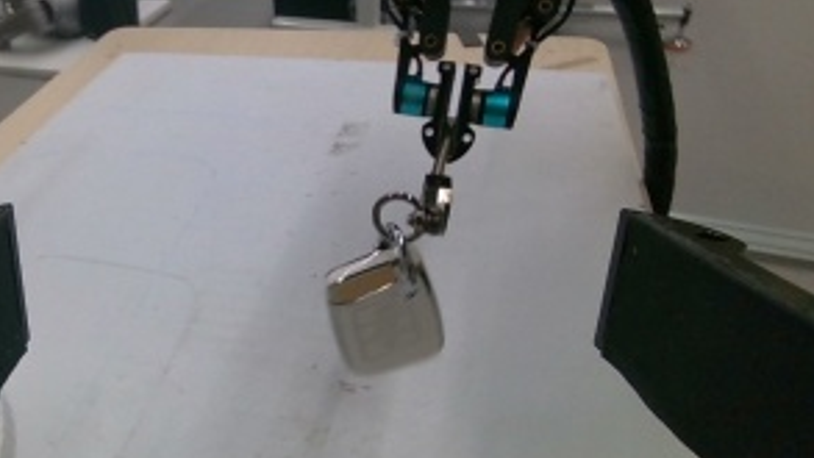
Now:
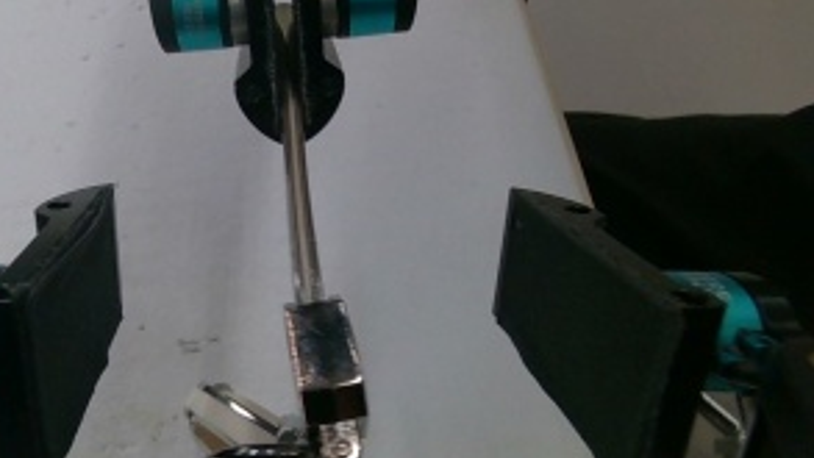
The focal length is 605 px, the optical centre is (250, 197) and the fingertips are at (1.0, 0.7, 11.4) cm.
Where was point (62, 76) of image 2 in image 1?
[290, 203]
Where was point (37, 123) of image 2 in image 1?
[267, 227]
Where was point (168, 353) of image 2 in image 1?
[330, 387]
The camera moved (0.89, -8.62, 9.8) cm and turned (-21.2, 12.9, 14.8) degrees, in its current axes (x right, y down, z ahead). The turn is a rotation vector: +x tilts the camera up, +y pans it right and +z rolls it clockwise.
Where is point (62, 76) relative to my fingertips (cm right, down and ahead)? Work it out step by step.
In image 1: (290, 203)
Lens distortion: small
Without the rotation = (290, 203) rotated by (21.2, -12.9, -14.8) degrees = (120, -23)
Parallax in y = -23 - 76 = -99 px
Pixels from centre = -23 - 197 = -220 px
Depth = (focal length * move down - pixels from centre * move ahead) / parallax = (605 * (-8.62) - (-220) * 9.8) / (-99) = (-5215.1 - (-2156)) / (-99) = -3059.1 / (-99) = 30.9 cm
Right of the camera = (x - centre x) * depth / focal length = (62 - 250) * 30.9 / 605 = -9.6 cm
Down from the camera = (y - centre y) * depth / focal length = (76 - 197) * 30.9 / 605 = -6.2 cm
Offset = (right, down, depth) - fingertips = (-9.6, -6.2, 30.9) - (1.0, 0.7, 11.4) = (-10.6, -6.9, 19.5) cm
Would the fingertips close on that exact spot? no
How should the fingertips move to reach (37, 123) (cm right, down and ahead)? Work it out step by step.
In image 1: (267, 227)
Lens distortion: small
Without the rotation = (267, 227) rotated by (21.2, -12.9, -14.8) degrees = (103, 9)
Parallax in y = 9 - 123 = -114 px
Pixels from centre = 9 - 197 = -188 px
Depth = (focal length * move down - pixels from centre * move ahead) / parallax = (605 * (-8.62) - (-188) * 9.8) / (-114) = (-5215.1 - (-1842.4)) / (-114) = -3372.7 / (-114) = 29.6 cm
Right of the camera = (x - centre x) * depth / focal length = (37 - 250) * 29.6 / 605 = -10.4 cm
Down from the camera = (y - centre y) * depth / focal length = (123 - 197) * 29.6 / 605 = -3.6 cm
Offset = (right, down, depth) - fingertips = (-10.4, -3.6, 29.6) - (1.0, 0.7, 11.4) = (-11.4, -4.3, 18.2) cm
Would the fingertips close on that exact spot? no
